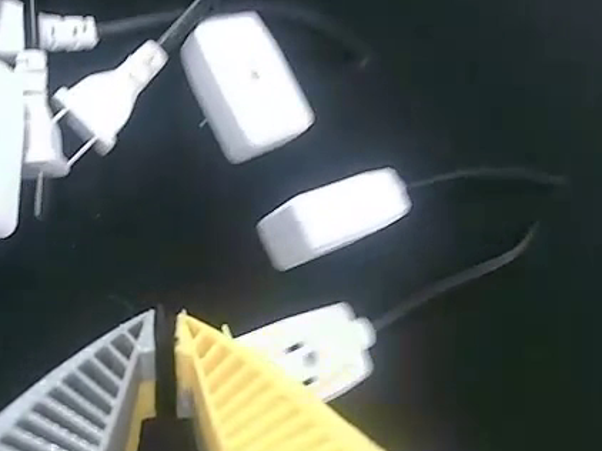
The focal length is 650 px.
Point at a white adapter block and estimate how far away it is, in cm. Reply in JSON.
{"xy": [248, 94], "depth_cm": 22.4}
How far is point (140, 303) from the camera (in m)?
0.207
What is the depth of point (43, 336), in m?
0.191
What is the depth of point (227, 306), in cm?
22.0
